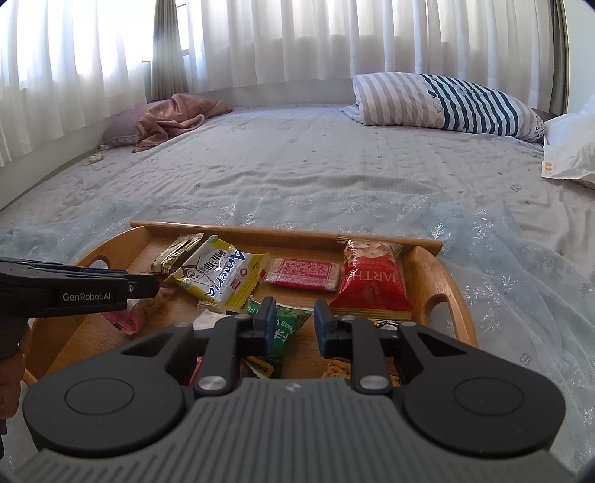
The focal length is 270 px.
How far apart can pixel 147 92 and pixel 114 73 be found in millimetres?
279

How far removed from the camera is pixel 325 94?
4.478 feet

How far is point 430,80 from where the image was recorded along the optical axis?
95.1 centimetres

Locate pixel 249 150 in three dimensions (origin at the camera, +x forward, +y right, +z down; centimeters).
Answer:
(66.9, -11.2, -21.5)

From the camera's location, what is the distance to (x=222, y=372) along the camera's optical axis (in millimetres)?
60

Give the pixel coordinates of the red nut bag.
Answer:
(372, 282)

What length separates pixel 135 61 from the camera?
1077mm

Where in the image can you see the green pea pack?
[283, 327]

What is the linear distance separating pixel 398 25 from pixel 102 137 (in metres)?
1.586

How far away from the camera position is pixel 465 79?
1.086 m

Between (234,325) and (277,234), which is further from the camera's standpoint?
(277,234)

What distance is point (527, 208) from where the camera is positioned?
0.365 metres

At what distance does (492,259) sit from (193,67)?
1.733 meters

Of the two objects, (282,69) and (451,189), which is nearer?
(451,189)

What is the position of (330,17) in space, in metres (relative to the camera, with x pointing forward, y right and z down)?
(1.116, 0.188, -1.148)

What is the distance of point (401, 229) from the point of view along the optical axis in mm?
317

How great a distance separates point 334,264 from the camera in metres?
0.256

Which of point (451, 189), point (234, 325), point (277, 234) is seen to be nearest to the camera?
point (234, 325)

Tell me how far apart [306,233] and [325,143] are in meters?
0.484
